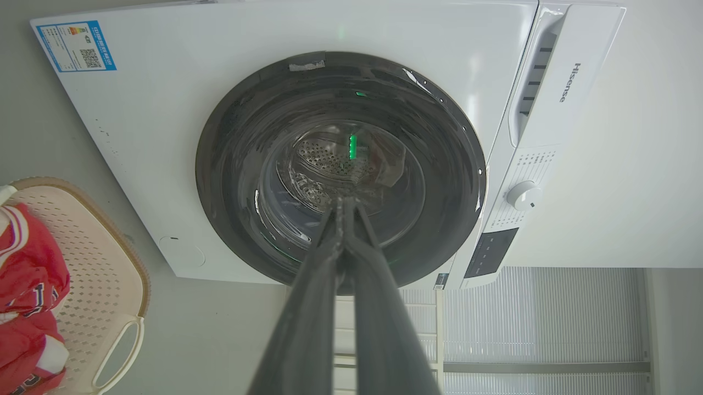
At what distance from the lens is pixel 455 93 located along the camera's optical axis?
387 millimetres

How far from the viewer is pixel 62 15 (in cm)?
36.0

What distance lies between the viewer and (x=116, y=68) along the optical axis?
39.8 centimetres

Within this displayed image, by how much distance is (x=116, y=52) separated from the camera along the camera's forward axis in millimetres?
385

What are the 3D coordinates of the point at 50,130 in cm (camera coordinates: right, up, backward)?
(-50.5, 9.8, -42.6)

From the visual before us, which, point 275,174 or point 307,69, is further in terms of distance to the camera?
point 275,174

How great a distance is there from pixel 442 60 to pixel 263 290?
52.56 inches

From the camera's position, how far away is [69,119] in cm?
45.7

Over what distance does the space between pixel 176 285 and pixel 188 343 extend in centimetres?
20.4

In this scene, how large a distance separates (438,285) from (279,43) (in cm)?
66.6

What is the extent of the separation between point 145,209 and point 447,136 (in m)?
0.630

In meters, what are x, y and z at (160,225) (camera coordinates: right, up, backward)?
(-0.432, -0.083, -0.603)

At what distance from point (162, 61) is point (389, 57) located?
1.081ft

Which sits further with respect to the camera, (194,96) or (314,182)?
(314,182)

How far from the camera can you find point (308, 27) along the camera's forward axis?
0.346 meters

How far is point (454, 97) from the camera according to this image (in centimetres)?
39.1

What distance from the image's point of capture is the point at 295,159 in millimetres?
503

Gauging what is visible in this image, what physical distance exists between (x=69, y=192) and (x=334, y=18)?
41.3 centimetres

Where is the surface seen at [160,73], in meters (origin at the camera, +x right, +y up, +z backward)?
(-0.287, 0.175, -0.397)

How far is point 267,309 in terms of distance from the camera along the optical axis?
138.6 centimetres

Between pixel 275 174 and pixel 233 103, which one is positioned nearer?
pixel 233 103
